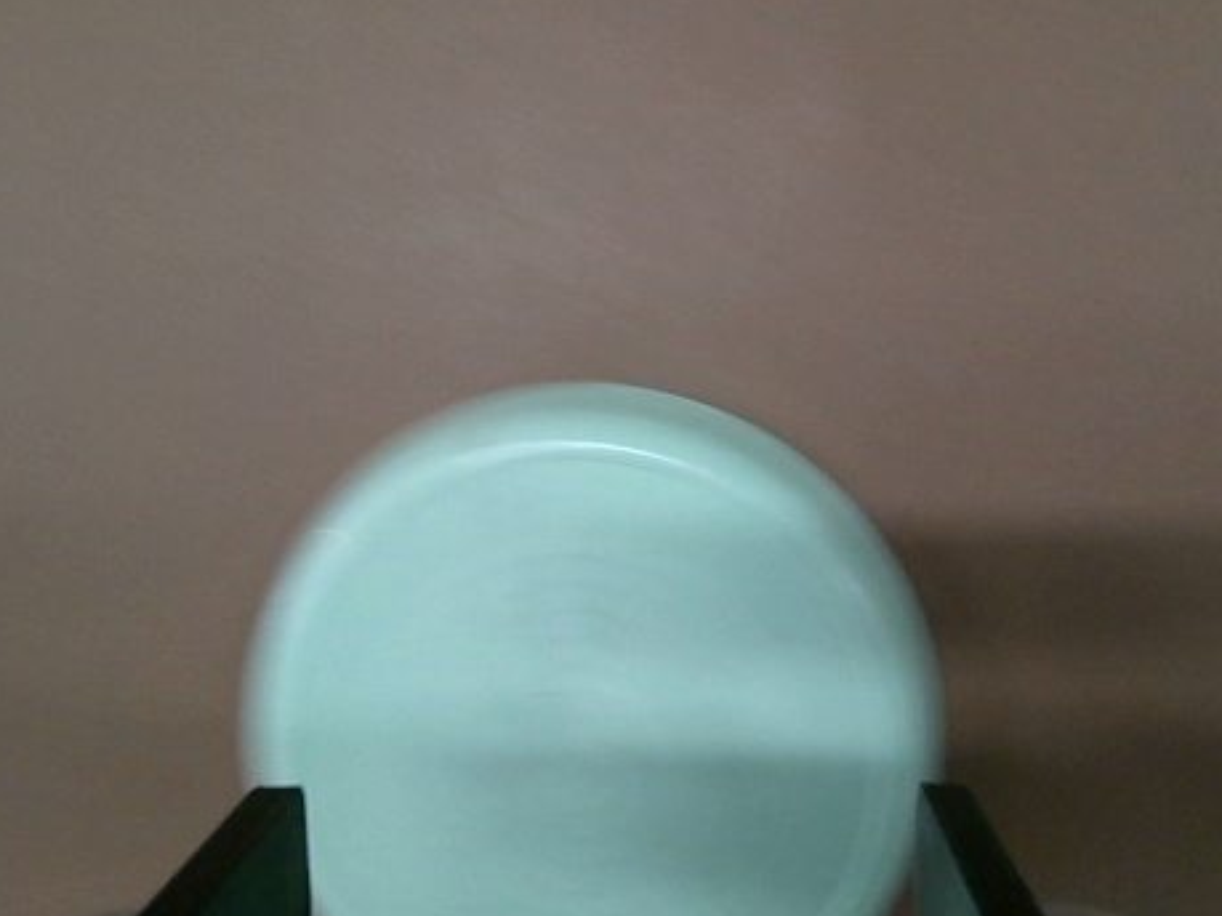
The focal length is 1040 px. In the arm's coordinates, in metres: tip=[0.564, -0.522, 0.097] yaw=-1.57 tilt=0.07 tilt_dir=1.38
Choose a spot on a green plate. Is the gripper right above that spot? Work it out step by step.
Green plate: pixel (595, 685)
Going straight down, the gripper lands at: (657, 649)
Offset right in the image ≈ -0.016 m
Offset up in the image ≈ -0.010 m
Image right, in the arm's axes = (cos(yaw), sin(yaw)) = (cos(-1.57), sin(-1.57)) = (0.001, -1.000)
Image up, in the arm's axes = (-sin(yaw), cos(yaw)) = (1.000, 0.001)
Move = offset right · image right + offset up · image up = -0.016 · (0.001, -1.000) + (-0.010) · (1.000, 0.001) = (-0.010, 0.016) m
New position = tip + move = (0.564, -0.522) + (-0.010, 0.016) = (0.554, -0.506) m
Length of the move = √((-0.010)² + 0.016²) = 0.019 m
Lined up (within 0.02 m)? 0.019 < 0.02, so yes
